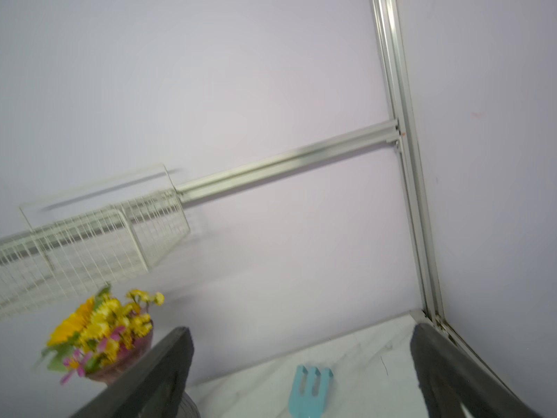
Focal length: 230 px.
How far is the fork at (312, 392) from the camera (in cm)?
40.9
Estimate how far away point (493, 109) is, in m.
0.283
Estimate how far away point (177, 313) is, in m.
0.505
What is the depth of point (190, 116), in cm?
42.6
